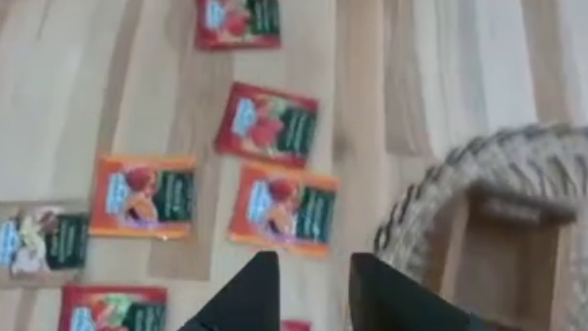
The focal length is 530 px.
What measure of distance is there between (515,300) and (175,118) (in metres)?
0.294

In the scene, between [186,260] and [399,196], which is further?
[399,196]

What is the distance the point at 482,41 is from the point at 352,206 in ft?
0.671

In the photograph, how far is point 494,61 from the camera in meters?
0.483

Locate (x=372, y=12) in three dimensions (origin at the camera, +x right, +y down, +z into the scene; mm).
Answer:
(71, -140, 494)

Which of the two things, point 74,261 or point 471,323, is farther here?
point 74,261

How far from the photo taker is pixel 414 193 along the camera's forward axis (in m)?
0.420

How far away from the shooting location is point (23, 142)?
0.413 m

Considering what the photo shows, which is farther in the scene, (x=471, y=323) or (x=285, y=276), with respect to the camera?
(x=285, y=276)

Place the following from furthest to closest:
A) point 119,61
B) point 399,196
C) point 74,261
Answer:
point 119,61 > point 399,196 > point 74,261

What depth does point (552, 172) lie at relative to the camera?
438 millimetres

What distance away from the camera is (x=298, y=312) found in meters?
0.378

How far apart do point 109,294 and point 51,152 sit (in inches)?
5.00

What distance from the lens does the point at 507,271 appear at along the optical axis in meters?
0.392

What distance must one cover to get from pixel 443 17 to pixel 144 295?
0.359 metres

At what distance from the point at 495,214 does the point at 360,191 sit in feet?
0.327

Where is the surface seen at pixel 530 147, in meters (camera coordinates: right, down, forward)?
(0.193, -0.014, 0.445)

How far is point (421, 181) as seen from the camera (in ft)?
1.401

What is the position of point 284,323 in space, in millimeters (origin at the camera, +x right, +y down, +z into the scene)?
(-7, 112, 372)

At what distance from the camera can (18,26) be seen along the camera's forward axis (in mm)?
457

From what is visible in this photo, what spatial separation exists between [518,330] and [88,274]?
0.295 meters

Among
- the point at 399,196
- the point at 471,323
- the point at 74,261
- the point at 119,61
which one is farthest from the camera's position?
the point at 119,61

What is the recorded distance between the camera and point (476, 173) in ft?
1.415
